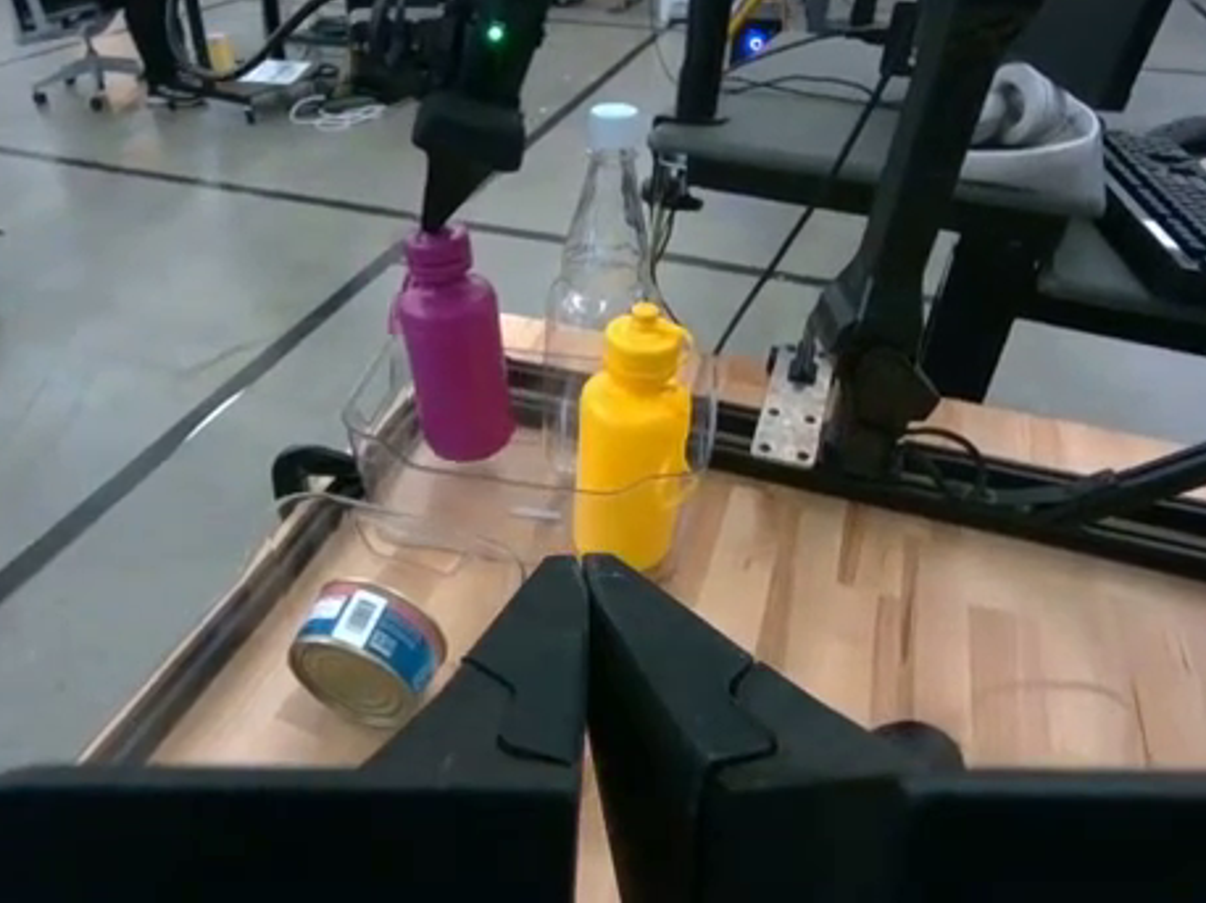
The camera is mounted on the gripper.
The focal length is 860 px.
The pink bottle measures 68 mm across.
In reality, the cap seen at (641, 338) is 46 mm wide.
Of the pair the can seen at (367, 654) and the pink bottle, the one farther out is the pink bottle.
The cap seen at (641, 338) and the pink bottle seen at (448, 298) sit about 146 mm from each other.
